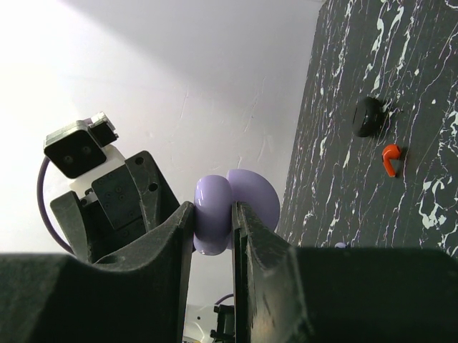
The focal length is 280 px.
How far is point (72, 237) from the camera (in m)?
0.22
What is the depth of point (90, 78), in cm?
78.0
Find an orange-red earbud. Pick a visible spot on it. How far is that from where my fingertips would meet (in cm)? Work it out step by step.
Where the fingertips would meet: at (214, 205), depth ≈ 14.9 cm
Orange-red earbud: at (391, 153), depth ≈ 27.7 cm
Ahead = object depth - fingertip depth = 27.7 - 14.9 = 12.8 cm
Right of the fingertips ≈ 16.9 cm
Down from the fingertips ≈ -3.8 cm
Total distance = √(ahead² + right² + down²) = √(12.8² + 16.9² + (-3.8)²) = 21.5 cm
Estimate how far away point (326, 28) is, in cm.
63.3
